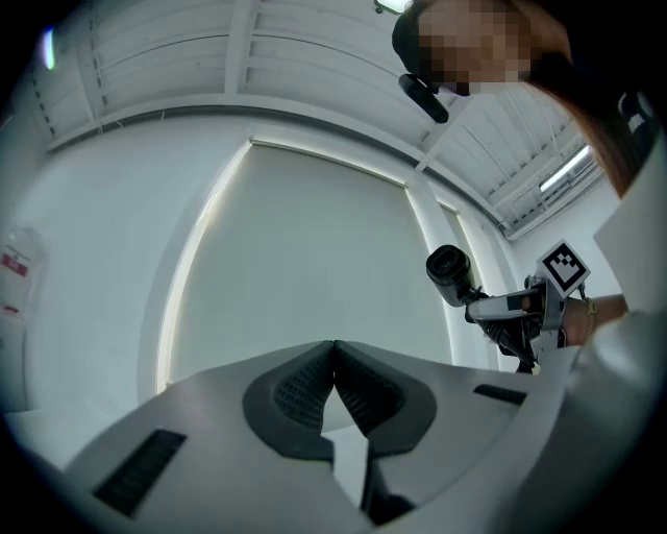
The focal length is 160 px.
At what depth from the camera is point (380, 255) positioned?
1.023 m

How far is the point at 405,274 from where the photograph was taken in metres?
1.031

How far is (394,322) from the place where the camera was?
0.833 metres

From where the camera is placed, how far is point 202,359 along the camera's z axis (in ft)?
1.516

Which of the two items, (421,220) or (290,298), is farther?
(421,220)

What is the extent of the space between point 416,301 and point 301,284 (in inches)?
29.48

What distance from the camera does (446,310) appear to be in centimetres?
101.4

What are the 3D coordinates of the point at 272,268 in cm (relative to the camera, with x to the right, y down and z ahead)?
(-29.8, 1.6, 73.8)

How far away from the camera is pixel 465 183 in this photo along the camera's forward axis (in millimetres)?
1650

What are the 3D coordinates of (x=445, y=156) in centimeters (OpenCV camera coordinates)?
(146.8, -142.4, 156.0)

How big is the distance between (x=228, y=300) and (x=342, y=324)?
53.2 centimetres

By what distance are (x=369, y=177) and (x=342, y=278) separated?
1.173m

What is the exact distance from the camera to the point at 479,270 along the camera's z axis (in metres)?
1.567

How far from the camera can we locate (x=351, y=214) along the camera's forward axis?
1.099 metres

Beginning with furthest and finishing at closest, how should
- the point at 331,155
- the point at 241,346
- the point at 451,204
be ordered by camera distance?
the point at 451,204 > the point at 331,155 > the point at 241,346

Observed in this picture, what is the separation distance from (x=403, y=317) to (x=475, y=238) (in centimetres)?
186.8

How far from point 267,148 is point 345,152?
0.719 meters

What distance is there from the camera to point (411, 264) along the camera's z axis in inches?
43.14

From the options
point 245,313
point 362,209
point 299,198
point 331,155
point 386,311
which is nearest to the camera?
point 245,313

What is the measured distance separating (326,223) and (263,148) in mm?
969

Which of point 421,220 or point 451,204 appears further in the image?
point 451,204

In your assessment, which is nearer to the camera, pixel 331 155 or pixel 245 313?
pixel 245 313

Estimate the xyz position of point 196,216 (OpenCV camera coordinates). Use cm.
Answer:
(-71.8, -25.7, 65.0)
